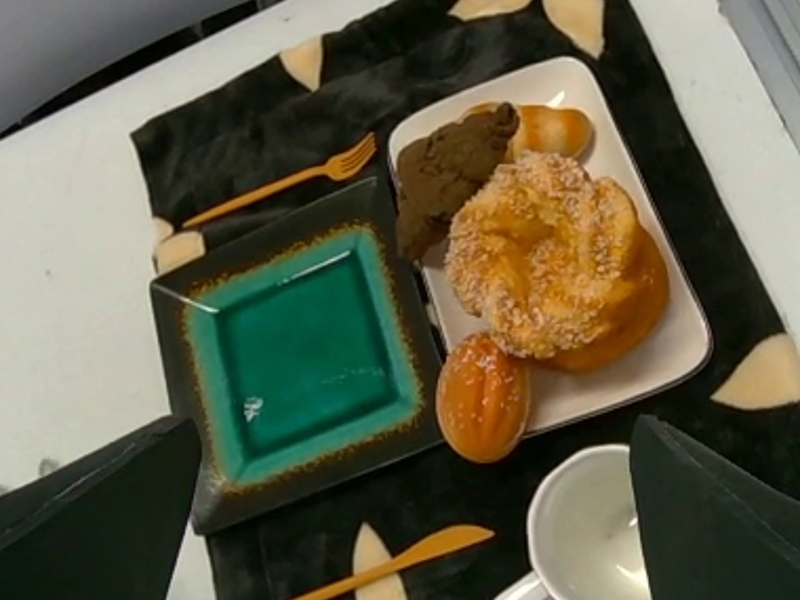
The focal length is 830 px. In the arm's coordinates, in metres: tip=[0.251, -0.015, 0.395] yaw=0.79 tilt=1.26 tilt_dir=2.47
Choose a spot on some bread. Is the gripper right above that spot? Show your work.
Bread: pixel (485, 384)
Spot straight below the gripper: (640, 582)
Offset right in the picture ≈ -0.074 m
Offset up in the picture ≈ 0.107 m
Picture right, in the arm's axes = (cos(yaw), sin(yaw)) = (cos(0.79), sin(0.79)) = (0.704, 0.710)
Picture up, in the arm's axes = (-sin(yaw), cos(yaw)) = (-0.710, 0.704)
Move = offset right × picture right + offset up × picture up = -0.074 × (0.704, 0.710) + 0.107 × (-0.710, 0.704) = (-0.128, 0.023) m
Target = tip + move = (0.251, -0.015) + (-0.128, 0.023) = (0.123, 0.008) m
Distance to move = √((-0.128)² + 0.023²) = 0.130 m
Lined up (within 0.02 m)? 0.130 ≥ 0.02, so no
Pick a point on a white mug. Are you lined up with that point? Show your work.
White mug: pixel (588, 573)
Spot straight below the gripper: (640, 582)
Offset right in the picture ≈ -0.018 m
Offset up in the picture ≈ 0.000 m
Picture right, in the arm's axes = (cos(yaw), sin(yaw)) = (cos(0.79), sin(0.79)) = (0.704, 0.710)
Picture up, in the arm's axes = (-sin(yaw), cos(yaw)) = (-0.710, 0.704)
Move = offset right × picture right + offset up × picture up = -0.018 × (0.704, 0.710) + 0.000 × (-0.710, 0.704) = (-0.013, -0.013) m
Target = tip + move = (0.251, -0.015) + (-0.013, -0.013) = (0.238, -0.028) m
Distance to move = √((-0.013)² + (-0.013)²) = 0.018 m
Lined up (within 0.02 m)? 0.018 < 0.02, so yes
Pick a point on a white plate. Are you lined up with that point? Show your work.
White plate: pixel (678, 348)
Spot straight below the gripper: (640, 582)
Offset right in the picture ≈ 0.034 m
Offset up in the picture ≈ 0.135 m
Picture right, in the arm's axes = (cos(yaw), sin(yaw)) = (cos(0.79), sin(0.79)) = (0.704, 0.710)
Picture up, in the arm's axes = (-sin(yaw), cos(yaw)) = (-0.710, 0.704)
Move = offset right × picture right + offset up × picture up = 0.034 × (0.704, 0.710) + 0.135 × (-0.710, 0.704) = (-0.072, 0.119) m
Target = tip + move = (0.251, -0.015) + (-0.072, 0.119) = (0.179, 0.104) m
Distance to move = √((-0.072)² + 0.119²) = 0.139 m
Lined up (within 0.02 m)? 0.139 ≥ 0.02, so no
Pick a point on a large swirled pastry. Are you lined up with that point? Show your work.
Large swirled pastry: pixel (552, 257)
Spot straight below the gripper: (640, 582)
Offset right in the picture ≈ -0.030 m
Offset up in the picture ≈ 0.180 m
Picture right, in the arm's axes = (cos(yaw), sin(yaw)) = (cos(0.79), sin(0.79)) = (0.704, 0.710)
Picture up, in the arm's axes = (-sin(yaw), cos(yaw)) = (-0.710, 0.704)
Move = offset right × picture right + offset up × picture up = -0.030 × (0.704, 0.710) + 0.180 × (-0.710, 0.704) = (-0.149, 0.105) m
Target = tip + move = (0.251, -0.015) + (-0.149, 0.105) = (0.102, 0.090) m
Distance to move = √((-0.149)² + 0.105²) = 0.182 m
Lined up (within 0.02 m)? 0.182 ≥ 0.02, so no
